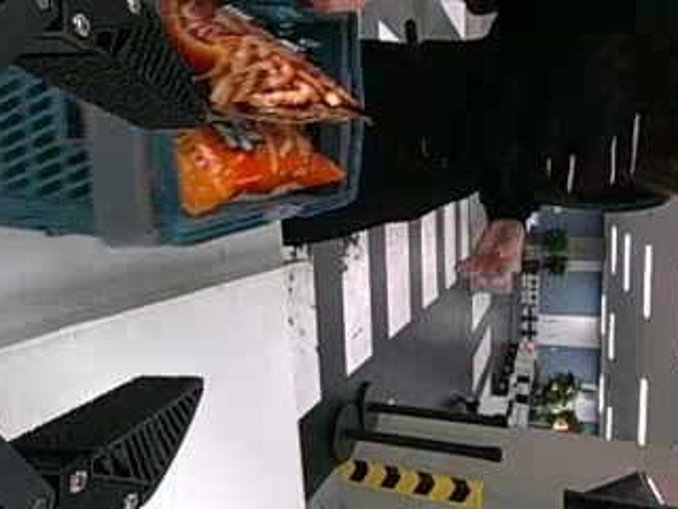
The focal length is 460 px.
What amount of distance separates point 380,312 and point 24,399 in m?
2.93

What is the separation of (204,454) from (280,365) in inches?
6.60

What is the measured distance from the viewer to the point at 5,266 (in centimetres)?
35.5

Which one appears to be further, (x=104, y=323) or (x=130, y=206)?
(x=104, y=323)

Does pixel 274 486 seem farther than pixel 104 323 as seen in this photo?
Yes

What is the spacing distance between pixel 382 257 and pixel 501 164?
242.4cm

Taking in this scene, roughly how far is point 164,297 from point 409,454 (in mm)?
2659

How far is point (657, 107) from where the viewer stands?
62.7cm

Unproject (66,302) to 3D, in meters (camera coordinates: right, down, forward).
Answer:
(-0.222, 0.039, 0.393)

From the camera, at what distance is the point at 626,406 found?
330.40 inches

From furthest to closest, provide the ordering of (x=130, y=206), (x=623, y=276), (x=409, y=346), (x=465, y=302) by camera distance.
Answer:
1. (x=623, y=276)
2. (x=465, y=302)
3. (x=409, y=346)
4. (x=130, y=206)

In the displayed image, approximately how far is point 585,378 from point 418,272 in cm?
736.7

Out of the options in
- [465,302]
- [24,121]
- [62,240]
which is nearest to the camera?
[24,121]

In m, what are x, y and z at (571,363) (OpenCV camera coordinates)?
(4.995, 2.355, 9.508)

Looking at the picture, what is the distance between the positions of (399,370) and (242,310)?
320.8 cm

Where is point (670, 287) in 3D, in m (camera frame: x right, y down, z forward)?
(4.675, 0.466, 6.100)

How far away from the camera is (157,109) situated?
0.667ft

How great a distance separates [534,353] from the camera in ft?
31.70

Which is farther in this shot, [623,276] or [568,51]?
[623,276]

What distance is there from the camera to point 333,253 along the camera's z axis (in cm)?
256.1

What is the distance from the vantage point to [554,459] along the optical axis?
8.540 feet

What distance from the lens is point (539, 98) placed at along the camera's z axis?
0.75 m

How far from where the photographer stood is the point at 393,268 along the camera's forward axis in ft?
11.44
